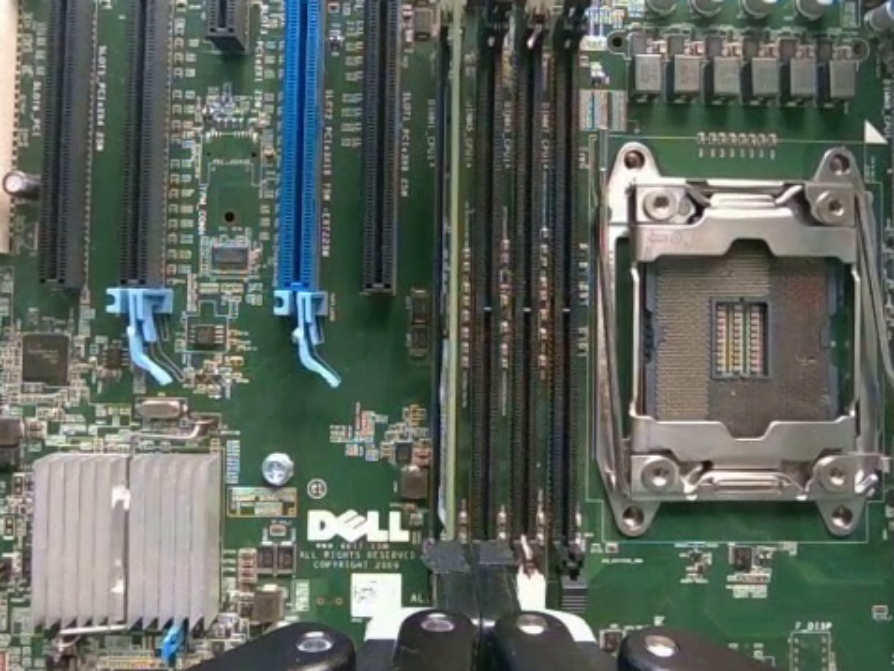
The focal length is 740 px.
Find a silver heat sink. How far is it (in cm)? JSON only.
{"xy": [128, 535], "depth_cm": 18.4}
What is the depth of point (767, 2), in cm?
19.3
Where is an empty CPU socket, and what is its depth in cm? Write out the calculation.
Location: (745, 328)
Endpoints: (741, 498), (744, 182)
Size in the image = √((744 − 741)² + (498 − 182)²) = 316 px
Physical size ≈ 8.3 cm
Distance = focal length × physical size / size in the image = 740 × 8.3 / 316 = 19.4 cm
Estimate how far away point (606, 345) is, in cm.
19.3
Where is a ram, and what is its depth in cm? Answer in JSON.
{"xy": [450, 263], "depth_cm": 19.0}
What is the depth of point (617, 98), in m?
0.20
